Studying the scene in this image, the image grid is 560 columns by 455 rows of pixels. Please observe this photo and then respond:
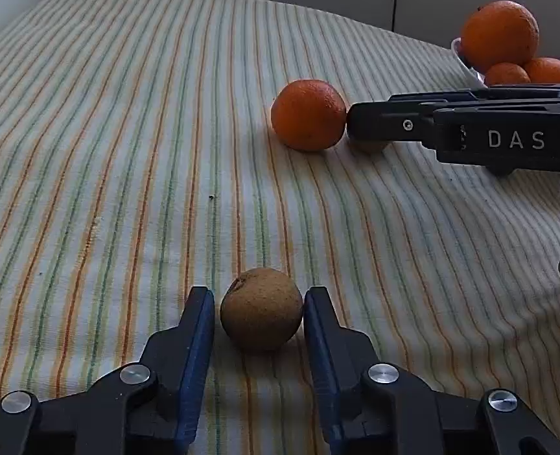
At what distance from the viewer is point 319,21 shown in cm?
32.1

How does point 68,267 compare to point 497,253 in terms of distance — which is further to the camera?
point 497,253

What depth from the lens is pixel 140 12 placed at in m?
0.265

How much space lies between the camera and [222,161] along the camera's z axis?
0.576ft

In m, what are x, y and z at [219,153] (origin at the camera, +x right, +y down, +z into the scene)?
(-0.028, -0.034, 0.179)

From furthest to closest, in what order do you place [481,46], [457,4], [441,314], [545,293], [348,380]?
[457,4], [481,46], [545,293], [441,314], [348,380]

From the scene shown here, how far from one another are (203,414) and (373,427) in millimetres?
55

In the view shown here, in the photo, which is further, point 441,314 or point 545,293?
point 545,293

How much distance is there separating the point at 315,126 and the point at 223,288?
0.301 feet

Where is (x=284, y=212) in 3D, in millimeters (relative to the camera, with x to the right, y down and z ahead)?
(2, -6, 163)

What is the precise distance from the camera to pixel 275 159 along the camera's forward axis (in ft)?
0.618

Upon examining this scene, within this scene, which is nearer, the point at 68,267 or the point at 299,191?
the point at 68,267

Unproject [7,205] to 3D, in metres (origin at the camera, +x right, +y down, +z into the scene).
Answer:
(-0.108, -0.007, 0.131)

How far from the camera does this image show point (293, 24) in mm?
305

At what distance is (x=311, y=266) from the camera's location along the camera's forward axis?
0.151m

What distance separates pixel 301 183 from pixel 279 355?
0.084 metres

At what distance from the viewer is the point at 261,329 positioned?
10.8cm

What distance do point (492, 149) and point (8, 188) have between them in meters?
0.186

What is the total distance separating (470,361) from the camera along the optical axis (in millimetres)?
133

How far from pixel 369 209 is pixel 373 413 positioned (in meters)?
0.116

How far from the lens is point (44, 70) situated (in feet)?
0.636

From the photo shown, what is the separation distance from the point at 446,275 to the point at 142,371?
132 mm

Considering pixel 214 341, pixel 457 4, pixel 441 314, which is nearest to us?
pixel 214 341
